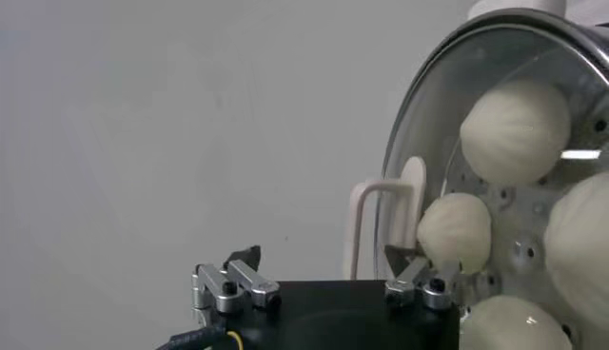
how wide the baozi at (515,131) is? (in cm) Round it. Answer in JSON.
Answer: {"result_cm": 6}
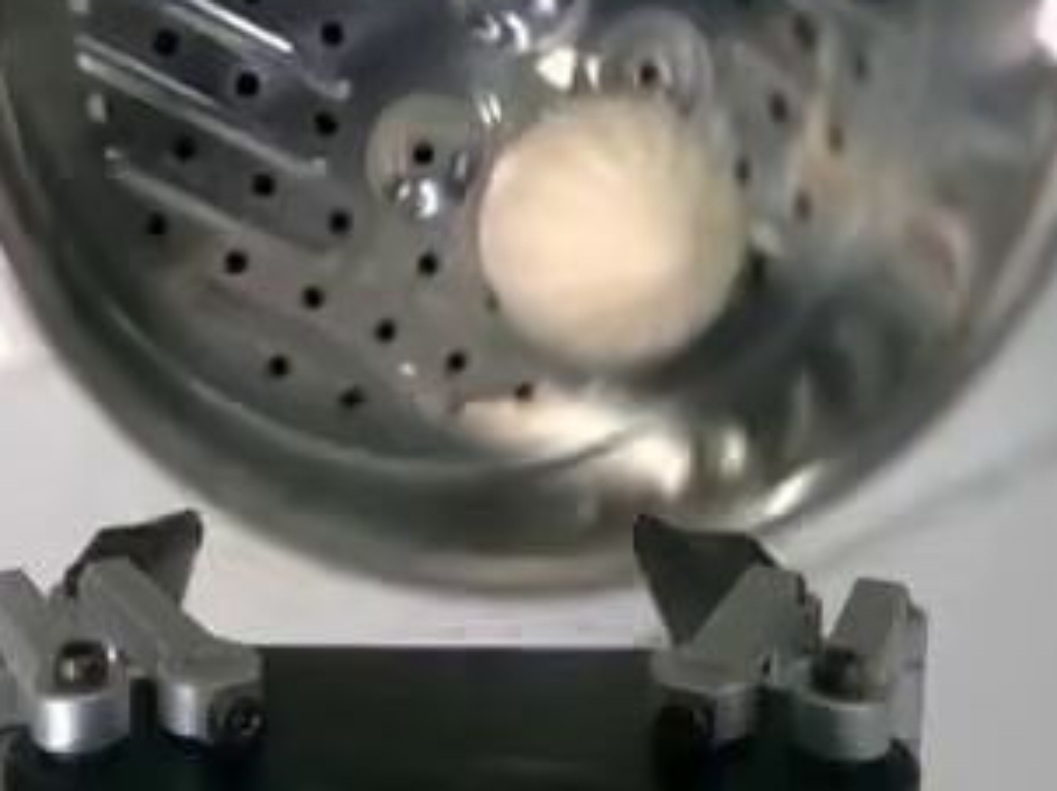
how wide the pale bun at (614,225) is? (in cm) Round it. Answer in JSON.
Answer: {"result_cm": 7}
